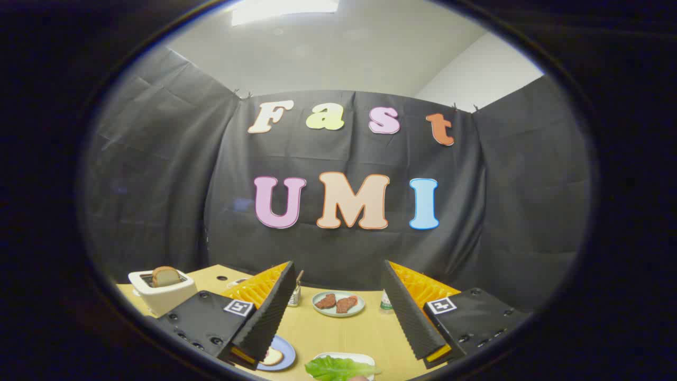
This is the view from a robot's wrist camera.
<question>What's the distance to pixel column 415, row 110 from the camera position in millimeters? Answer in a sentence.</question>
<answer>It's 1039 mm away.</answer>
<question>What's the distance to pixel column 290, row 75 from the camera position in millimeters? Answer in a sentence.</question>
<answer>It's 1526 mm away.</answer>
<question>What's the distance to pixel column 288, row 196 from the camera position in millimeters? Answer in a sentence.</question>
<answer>It's 898 mm away.</answer>
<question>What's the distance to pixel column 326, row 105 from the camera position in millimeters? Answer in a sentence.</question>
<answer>It's 1037 mm away.</answer>
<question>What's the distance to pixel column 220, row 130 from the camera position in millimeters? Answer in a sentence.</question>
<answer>It's 978 mm away.</answer>
